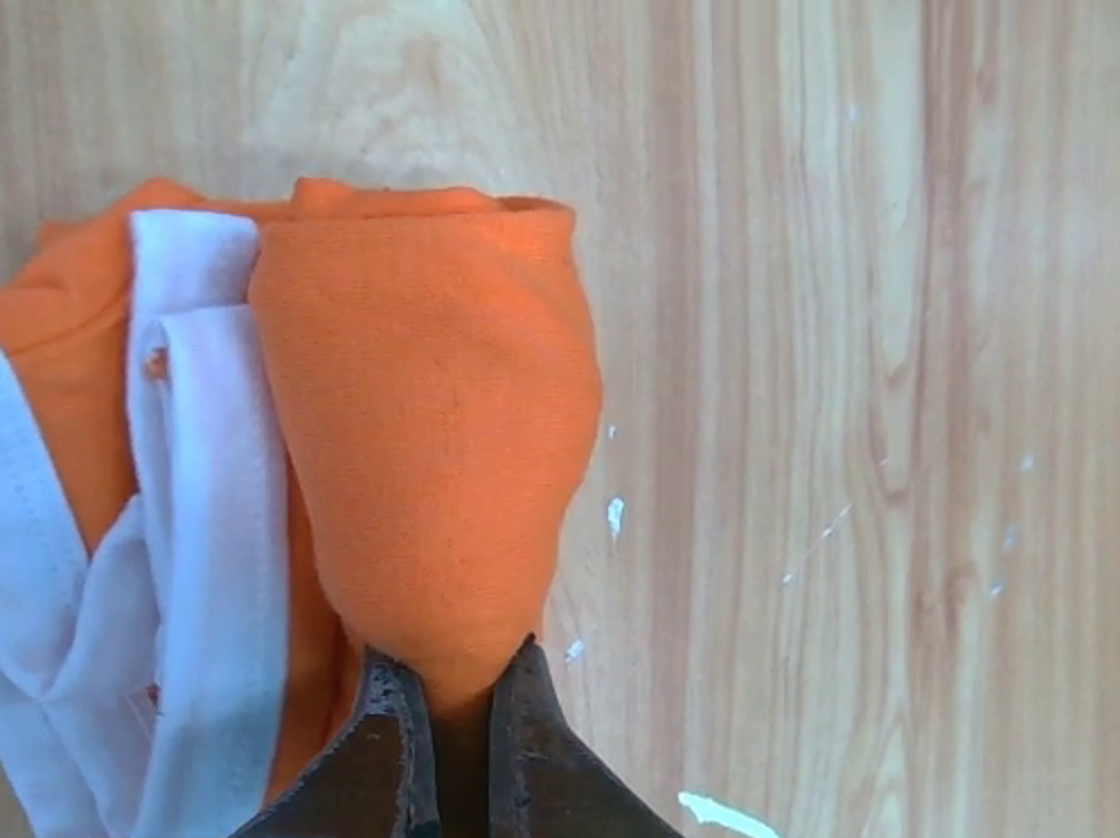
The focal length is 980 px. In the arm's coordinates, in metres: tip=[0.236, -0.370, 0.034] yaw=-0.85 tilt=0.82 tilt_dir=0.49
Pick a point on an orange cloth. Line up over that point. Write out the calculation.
Orange cloth: at (415, 300)
Going straight down, the gripper lands at: (432, 630)
Gap right in the picture ≈ -0.014 m
Gap up in the picture ≈ 0.049 m
Picture right, in the arm's axes = (cos(yaw), sin(yaw)) = (cos(-0.85), sin(-0.85)) = (0.660, -0.751)
Picture up, in the arm's axes = (-sin(yaw), cos(yaw)) = (0.751, 0.660)
Move = gap right × picture right + gap up × picture up = -0.014 × (0.660, -0.751) + 0.049 × (0.751, 0.660) = (0.028, 0.043) m
Target = tip + move = (0.236, -0.370) + (0.028, 0.043) = (0.264, -0.327) m
Distance to move = √(0.028² + 0.043²) = 0.051 m
Already lined up (within 0.02 m)? 0.051 ≥ 0.02, so no
